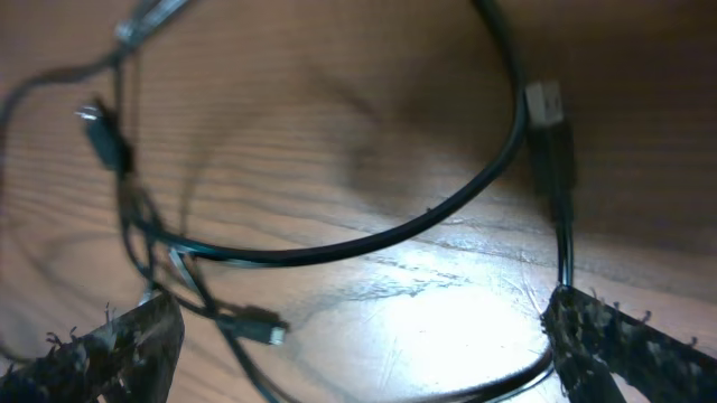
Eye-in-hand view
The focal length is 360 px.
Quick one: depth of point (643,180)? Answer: Around 10.7 centimetres.
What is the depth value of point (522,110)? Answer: Around 11.7 centimetres.
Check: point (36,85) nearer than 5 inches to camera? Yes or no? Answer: No.
